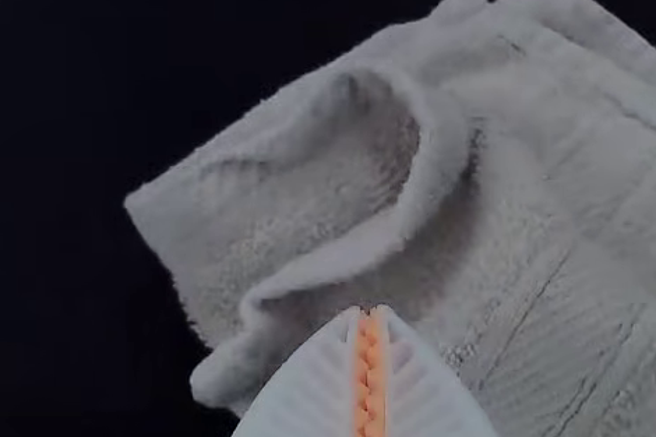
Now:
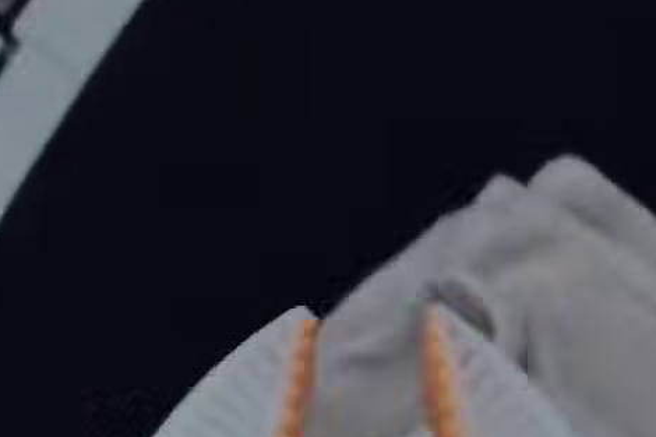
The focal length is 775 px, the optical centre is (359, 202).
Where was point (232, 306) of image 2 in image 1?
[155, 148]
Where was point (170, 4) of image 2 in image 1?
out of view
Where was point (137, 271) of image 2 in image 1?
[61, 119]
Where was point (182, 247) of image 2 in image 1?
[108, 90]
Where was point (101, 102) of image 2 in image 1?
out of view
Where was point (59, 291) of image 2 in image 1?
out of view
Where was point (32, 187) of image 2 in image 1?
out of view
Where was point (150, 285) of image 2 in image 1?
[72, 133]
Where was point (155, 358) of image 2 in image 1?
[72, 212]
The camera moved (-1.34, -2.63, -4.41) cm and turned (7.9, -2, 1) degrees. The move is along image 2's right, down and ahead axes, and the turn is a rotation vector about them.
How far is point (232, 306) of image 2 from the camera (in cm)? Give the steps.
Same point in image 1: (155, 148)
Lens distortion: too large to triangulate
Estimated depth ≈ 34.5 cm
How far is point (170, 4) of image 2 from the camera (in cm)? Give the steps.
Same point in image 1: out of view, so can't triangulate
Estimated depth ≈ 54.3 cm
